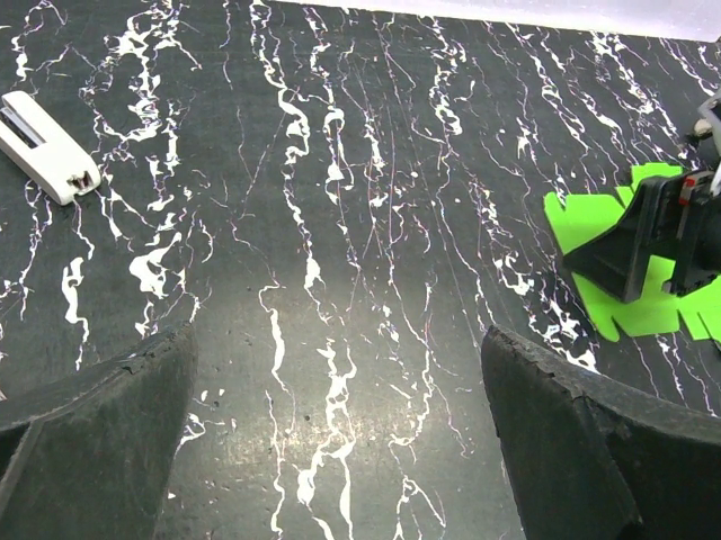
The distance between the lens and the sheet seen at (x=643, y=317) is 46.2 cm.
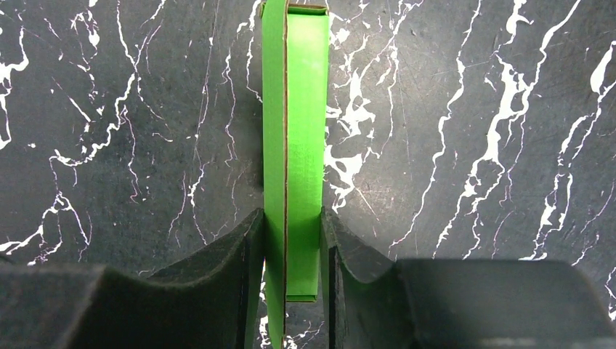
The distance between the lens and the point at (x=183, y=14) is 18.3 cm.
